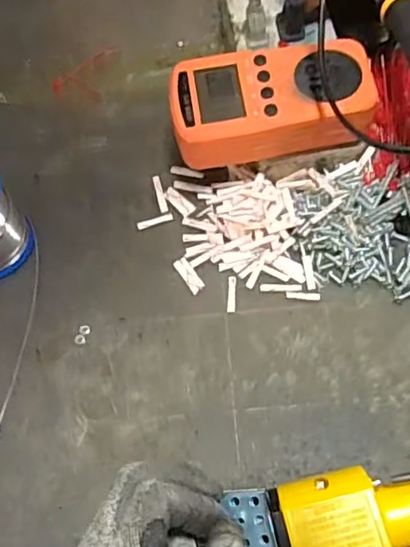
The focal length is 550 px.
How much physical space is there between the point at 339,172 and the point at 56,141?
21.9 centimetres

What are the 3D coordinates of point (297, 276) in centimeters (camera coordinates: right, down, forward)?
(6.3, 0.3, 37.4)

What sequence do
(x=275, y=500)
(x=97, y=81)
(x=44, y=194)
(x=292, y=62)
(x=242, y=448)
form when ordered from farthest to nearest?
(x=97, y=81) → (x=44, y=194) → (x=292, y=62) → (x=242, y=448) → (x=275, y=500)

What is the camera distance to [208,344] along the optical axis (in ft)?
1.189

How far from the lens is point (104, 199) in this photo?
1.377ft

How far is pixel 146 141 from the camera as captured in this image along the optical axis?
0.437 m

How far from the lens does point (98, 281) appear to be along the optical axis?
0.387 meters

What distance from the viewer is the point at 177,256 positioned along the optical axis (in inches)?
15.28

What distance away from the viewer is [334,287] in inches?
14.53

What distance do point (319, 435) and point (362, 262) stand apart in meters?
0.121

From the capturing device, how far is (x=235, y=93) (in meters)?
0.367

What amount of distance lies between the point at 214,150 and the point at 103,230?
10.3 centimetres

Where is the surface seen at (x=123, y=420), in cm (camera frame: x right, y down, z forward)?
(-5.2, 9.4, 34.5)

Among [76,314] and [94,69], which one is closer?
[76,314]

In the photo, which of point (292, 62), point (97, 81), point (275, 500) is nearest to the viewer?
point (275, 500)

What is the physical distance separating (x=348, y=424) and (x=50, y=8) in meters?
0.439

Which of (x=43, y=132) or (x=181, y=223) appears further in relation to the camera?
(x=43, y=132)

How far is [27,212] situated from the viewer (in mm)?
416

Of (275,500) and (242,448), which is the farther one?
(242,448)

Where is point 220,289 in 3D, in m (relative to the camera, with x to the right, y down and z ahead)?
(0.010, 0.011, 0.375)

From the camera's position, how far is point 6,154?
0.444 m

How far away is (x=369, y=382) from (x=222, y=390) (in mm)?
94

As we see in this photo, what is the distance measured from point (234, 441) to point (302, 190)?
18.1 centimetres
